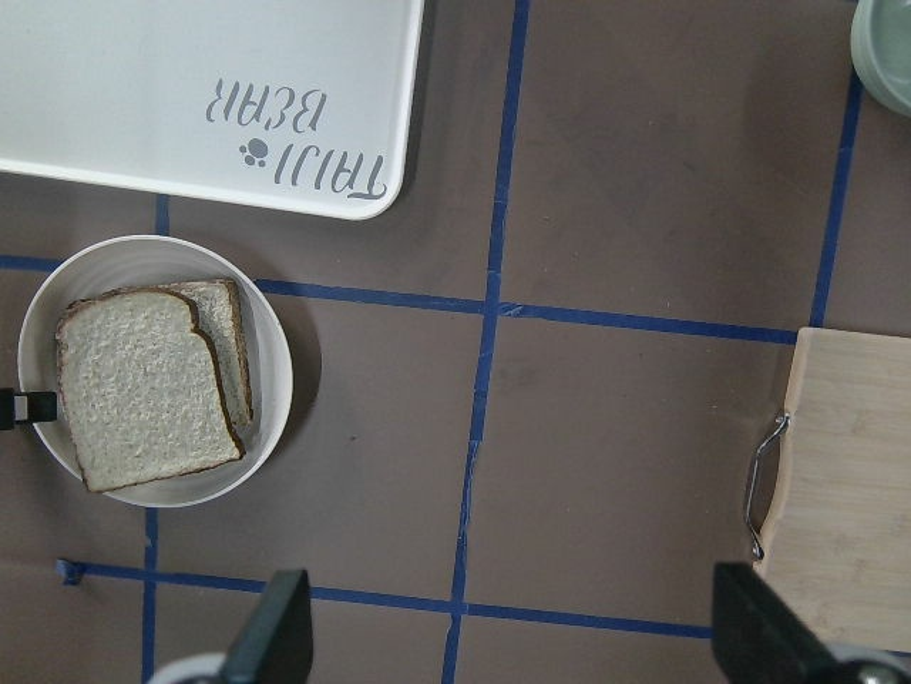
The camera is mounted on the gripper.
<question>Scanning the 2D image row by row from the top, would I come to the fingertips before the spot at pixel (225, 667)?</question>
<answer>Yes.</answer>
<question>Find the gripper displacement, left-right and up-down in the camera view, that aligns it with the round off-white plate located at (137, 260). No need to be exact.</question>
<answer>24 centimeters left, 8 centimeters up.</answer>
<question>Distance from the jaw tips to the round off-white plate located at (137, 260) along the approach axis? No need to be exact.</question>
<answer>Approximately 32 centimeters.</answer>
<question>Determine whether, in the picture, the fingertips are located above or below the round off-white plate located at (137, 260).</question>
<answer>Below.</answer>
